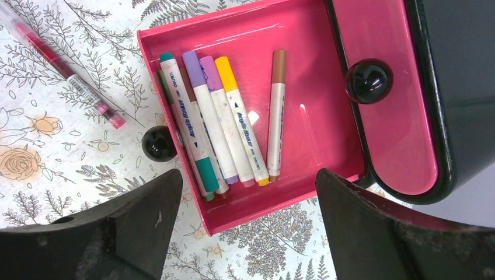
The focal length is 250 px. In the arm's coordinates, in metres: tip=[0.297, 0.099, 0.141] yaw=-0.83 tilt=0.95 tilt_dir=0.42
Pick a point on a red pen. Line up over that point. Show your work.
Red pen: pixel (21, 31)
Going straight down, the gripper lands at: (213, 164)
Offset right in the image ≈ -0.149 m
Offset up in the image ≈ 0.112 m
Image right, in the arm's axes = (cos(yaw), sin(yaw)) = (cos(-0.83), sin(-0.83)) = (0.675, -0.738)
Image up, in the arm's axes = (-sin(yaw), cos(yaw)) = (0.738, 0.675)
Move = offset right * image right + offset up * image up = -0.149 * (0.675, -0.738) + 0.112 * (0.738, 0.675) = (-0.018, 0.186) m
Goal = tip + move = (0.297, 0.099) + (-0.018, 0.186) = (0.279, 0.285) m
Distance to move = sqrt((-0.018)^2 + 0.186^2) = 0.187 m
Lined up to begin with (within 0.02 m)? 0.187 >= 0.02, so no
